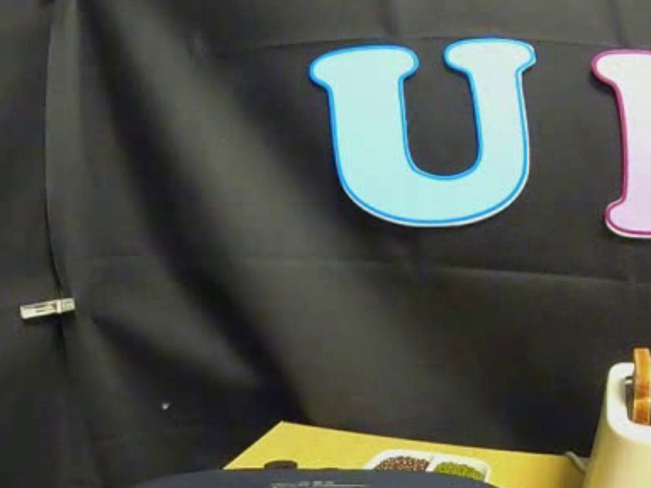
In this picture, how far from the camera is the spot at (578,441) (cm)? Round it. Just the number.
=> 71
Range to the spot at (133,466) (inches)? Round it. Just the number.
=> 36
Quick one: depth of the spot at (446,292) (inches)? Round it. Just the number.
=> 30
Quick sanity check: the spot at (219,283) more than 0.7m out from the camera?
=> Yes
